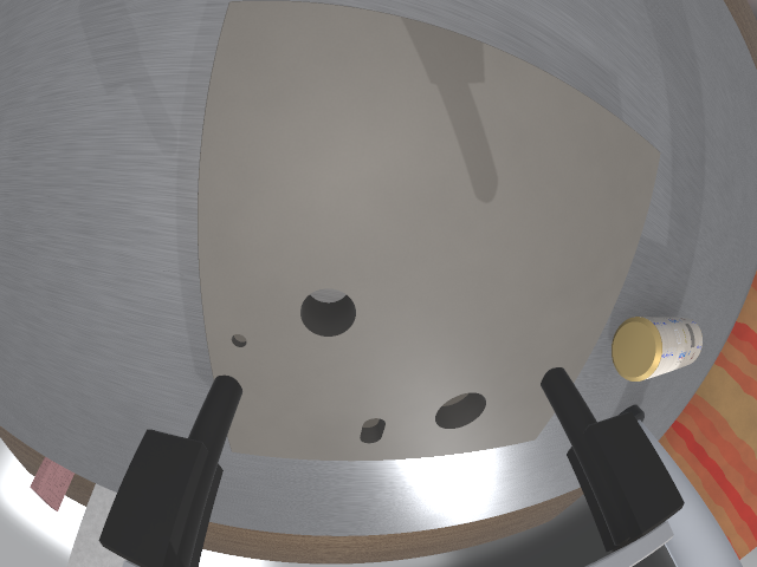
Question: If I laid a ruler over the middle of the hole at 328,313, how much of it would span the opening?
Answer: 2 cm

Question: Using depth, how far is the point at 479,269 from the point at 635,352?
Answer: 18 cm

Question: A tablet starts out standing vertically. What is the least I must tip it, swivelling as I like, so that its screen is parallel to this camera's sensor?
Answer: 64°

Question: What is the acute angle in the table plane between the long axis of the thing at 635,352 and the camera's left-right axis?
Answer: 9°

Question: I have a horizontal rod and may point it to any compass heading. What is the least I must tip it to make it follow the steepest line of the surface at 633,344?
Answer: 90°

